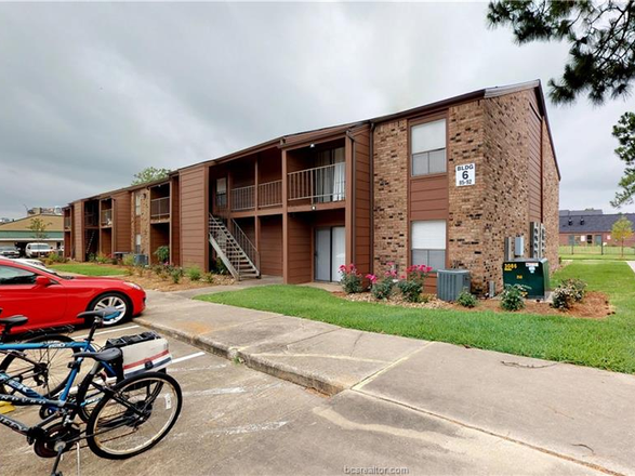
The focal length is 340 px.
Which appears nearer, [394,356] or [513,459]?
[513,459]

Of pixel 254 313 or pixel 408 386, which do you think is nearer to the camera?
pixel 408 386

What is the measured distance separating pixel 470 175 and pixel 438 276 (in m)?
2.84

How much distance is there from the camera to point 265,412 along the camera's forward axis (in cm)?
334

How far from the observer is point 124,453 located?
2.64 m

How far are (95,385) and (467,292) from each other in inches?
321

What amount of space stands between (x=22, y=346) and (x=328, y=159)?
11421mm

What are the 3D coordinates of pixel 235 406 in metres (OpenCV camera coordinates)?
(-0.84, 1.72, 3.48)

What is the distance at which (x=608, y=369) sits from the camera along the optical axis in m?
4.13

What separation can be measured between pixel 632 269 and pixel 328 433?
67.4 feet

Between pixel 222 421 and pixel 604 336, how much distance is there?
5.55 m

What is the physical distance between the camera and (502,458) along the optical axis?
2556 millimetres

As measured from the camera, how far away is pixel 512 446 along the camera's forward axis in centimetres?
269

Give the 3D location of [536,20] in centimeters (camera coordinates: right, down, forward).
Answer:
(383, -383, 609)

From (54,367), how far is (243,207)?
12.1 m

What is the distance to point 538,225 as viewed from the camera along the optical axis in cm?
1391

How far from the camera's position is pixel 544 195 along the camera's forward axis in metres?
15.8

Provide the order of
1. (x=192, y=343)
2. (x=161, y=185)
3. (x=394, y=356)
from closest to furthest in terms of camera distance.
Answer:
(x=394, y=356) → (x=192, y=343) → (x=161, y=185)

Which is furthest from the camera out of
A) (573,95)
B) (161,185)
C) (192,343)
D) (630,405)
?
(161,185)

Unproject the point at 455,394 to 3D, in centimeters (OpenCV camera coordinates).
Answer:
(142, 160, 353)

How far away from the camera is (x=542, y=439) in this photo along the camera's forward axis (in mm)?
2764

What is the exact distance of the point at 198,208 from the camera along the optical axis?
1564 centimetres
